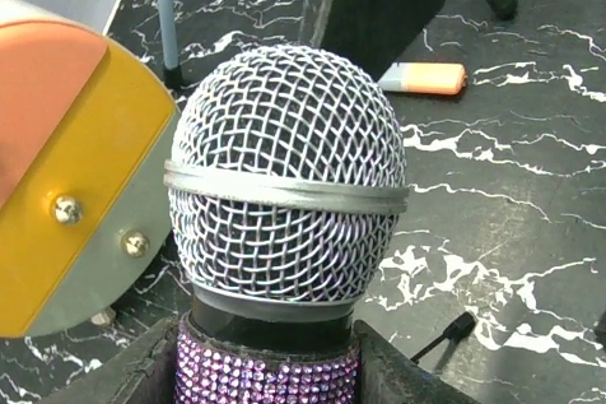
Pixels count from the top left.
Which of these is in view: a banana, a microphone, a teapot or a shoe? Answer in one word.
Microphone
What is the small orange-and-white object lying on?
It is lying on the black surface with white marble-like veins.
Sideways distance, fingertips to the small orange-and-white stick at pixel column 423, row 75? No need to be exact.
12cm to the right
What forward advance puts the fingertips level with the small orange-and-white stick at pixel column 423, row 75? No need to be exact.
Around 31cm
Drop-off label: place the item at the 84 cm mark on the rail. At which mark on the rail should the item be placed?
The item should be placed at the 84 cm mark.
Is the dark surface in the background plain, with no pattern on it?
No, it has white veins.
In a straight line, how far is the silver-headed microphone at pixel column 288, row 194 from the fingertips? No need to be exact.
Around 6cm
